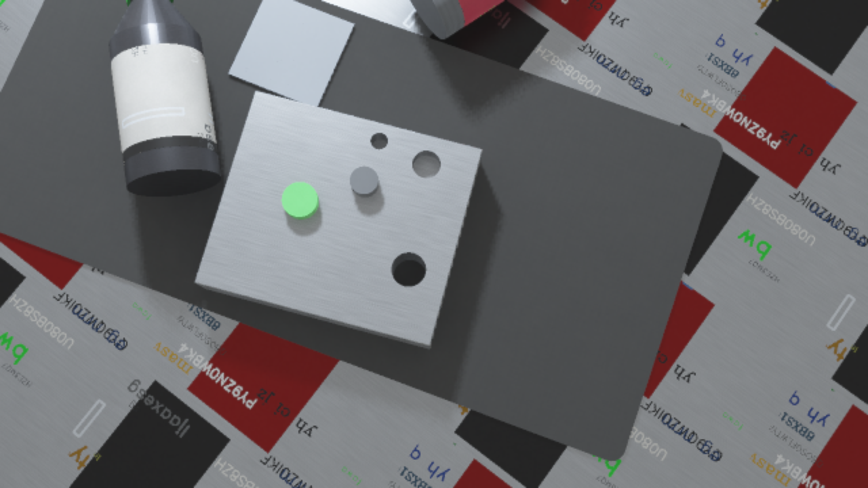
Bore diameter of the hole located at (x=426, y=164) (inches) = 0.7
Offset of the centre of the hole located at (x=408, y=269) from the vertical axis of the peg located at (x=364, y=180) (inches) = 2.5
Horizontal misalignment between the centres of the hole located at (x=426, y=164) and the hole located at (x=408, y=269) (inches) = 2.7
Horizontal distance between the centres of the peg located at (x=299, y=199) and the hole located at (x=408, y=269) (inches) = 3.2
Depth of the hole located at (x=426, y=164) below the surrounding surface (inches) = 0.4
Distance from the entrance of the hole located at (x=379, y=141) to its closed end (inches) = 0.6
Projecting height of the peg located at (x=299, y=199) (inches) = 0.3
